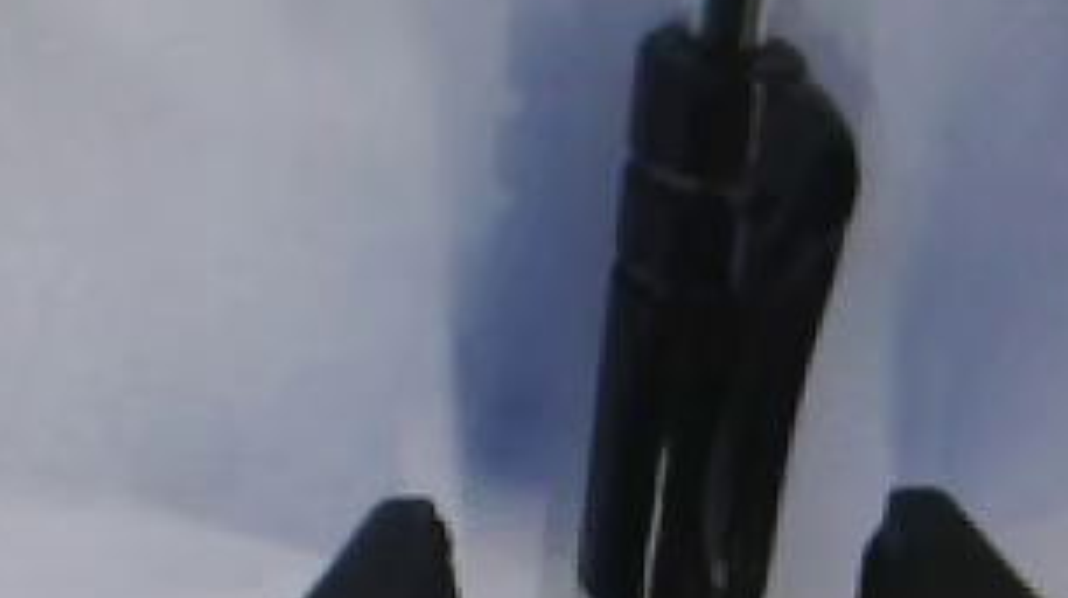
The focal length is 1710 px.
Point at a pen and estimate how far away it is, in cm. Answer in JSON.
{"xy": [737, 201], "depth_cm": 11.4}
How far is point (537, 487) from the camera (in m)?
0.134
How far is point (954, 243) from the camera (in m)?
0.125
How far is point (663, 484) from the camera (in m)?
0.122
